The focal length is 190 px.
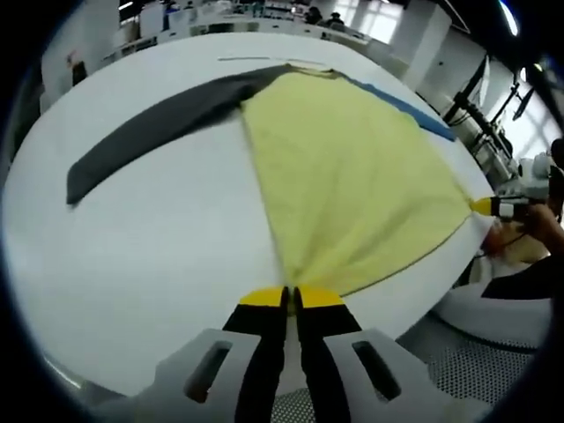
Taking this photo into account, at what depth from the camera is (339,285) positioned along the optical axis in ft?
0.429

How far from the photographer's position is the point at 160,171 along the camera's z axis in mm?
155

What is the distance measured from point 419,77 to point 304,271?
184.73 inches

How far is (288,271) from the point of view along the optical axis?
5.10 inches

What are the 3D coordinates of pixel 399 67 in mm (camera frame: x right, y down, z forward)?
(2184, -2796, 2426)

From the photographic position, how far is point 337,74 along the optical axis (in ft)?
1.153

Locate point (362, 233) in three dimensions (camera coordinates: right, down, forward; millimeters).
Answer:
(64, 22, 155)

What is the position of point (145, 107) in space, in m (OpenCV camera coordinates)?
(-0.233, -0.164, 0.202)

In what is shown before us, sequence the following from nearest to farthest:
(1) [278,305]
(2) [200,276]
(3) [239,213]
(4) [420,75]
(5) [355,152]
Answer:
(1) [278,305], (2) [200,276], (3) [239,213], (5) [355,152], (4) [420,75]

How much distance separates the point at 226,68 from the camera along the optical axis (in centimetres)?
29.3

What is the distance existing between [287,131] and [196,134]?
108 millimetres

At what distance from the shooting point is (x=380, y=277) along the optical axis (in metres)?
0.138

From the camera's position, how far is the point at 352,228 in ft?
0.509

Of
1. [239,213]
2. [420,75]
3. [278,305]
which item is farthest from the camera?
[420,75]

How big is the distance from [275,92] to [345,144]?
0.136m

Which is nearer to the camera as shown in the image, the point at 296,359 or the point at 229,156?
the point at 296,359

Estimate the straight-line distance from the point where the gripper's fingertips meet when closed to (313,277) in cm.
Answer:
2.1

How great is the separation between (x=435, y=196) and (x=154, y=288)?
0.332 metres

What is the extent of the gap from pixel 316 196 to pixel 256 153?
0.073m

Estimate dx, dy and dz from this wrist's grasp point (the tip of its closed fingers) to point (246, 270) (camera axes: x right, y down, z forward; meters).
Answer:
(-0.029, -0.006, 0.003)

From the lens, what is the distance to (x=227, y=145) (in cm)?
18.4

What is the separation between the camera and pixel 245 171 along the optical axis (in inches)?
6.74

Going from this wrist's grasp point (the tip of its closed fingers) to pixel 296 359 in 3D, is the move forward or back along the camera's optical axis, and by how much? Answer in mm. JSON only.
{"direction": "back", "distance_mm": 25}

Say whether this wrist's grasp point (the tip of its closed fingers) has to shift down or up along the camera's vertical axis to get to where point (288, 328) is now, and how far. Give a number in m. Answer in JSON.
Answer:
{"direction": "down", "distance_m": 0.033}

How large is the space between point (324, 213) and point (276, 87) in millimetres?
225

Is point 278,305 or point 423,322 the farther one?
point 423,322
